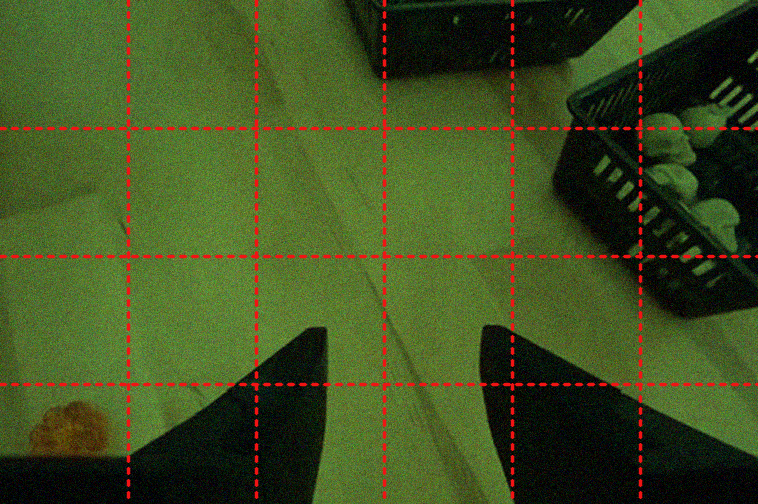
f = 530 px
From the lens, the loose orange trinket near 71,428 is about 6.8 inches away.
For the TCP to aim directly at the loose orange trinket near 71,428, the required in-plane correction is 4.1 inches left and 2.4 inches down.
